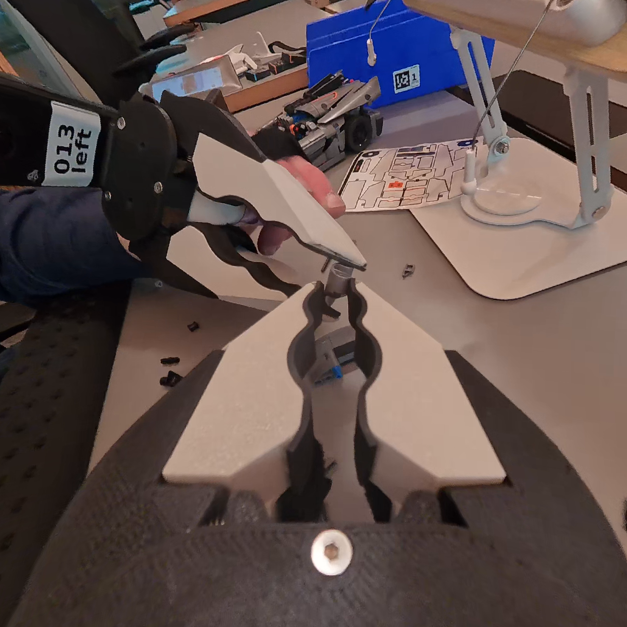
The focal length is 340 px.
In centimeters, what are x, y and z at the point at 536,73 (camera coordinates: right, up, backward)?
(34.0, 36.3, -49.8)

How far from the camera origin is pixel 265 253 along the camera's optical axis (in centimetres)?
24.0

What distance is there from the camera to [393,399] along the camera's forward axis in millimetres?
78

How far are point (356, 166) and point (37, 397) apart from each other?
0.418m

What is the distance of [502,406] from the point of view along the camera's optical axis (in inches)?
2.96

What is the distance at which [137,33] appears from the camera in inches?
192.60

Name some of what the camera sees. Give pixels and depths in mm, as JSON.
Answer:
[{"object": "white stand", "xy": [546, 244], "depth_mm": 277}, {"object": "counter", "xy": [502, 372], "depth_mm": 221}]

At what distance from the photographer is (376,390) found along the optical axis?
80 millimetres

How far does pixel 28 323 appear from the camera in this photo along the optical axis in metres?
0.603

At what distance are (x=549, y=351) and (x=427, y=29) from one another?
0.500 m

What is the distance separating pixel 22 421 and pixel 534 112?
0.638 m

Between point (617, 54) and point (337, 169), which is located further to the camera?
point (337, 169)

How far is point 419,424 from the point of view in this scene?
0.236ft

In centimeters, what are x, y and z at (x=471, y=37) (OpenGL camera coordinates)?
(13.6, 23.4, -28.4)

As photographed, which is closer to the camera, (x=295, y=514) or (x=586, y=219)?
(x=295, y=514)

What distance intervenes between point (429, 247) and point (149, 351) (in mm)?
282

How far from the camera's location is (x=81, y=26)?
1299 mm
